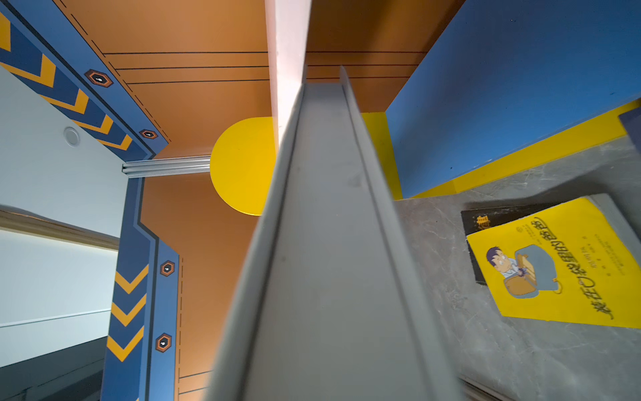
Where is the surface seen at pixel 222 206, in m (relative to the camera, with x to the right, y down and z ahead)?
(-0.326, 0.041, 0.813)

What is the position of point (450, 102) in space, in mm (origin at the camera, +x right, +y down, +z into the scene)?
(208, -129, 339)

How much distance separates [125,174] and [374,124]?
0.854 meters

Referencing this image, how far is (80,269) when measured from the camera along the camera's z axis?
1.774 metres

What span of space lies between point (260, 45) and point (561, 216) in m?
0.593

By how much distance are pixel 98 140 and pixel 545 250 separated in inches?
42.00

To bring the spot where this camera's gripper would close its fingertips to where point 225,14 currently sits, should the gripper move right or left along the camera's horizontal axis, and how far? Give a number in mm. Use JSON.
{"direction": "left", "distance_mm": 166}

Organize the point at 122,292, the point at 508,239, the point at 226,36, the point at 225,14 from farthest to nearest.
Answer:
1. the point at 122,292
2. the point at 226,36
3. the point at 225,14
4. the point at 508,239

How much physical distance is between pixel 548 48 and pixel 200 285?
875 mm

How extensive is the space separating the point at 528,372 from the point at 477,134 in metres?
0.424

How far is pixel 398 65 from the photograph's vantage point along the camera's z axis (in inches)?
23.62

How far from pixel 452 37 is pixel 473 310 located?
52.1 centimetres

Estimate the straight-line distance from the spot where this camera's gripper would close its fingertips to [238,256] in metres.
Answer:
0.731

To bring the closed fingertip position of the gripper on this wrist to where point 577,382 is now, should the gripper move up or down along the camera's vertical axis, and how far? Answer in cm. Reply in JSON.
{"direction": "down", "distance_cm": 21.2}

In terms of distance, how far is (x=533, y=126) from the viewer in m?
0.235

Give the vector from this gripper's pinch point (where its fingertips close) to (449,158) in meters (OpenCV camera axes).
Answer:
(0.216, -0.104, 0.257)

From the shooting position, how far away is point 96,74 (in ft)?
1.620

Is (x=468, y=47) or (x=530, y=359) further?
(x=530, y=359)

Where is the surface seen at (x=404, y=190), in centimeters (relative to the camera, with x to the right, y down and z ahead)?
(19.8, -0.7, 48.7)

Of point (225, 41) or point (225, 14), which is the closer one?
point (225, 14)

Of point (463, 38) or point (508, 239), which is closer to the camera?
point (463, 38)

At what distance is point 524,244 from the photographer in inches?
14.15

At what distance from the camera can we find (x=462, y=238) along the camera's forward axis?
1.718 ft

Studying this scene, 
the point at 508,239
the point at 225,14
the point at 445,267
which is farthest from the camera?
the point at 445,267

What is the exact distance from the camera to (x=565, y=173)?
0.328 metres

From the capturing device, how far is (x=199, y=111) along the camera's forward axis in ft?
2.095

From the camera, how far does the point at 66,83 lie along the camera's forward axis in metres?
0.503
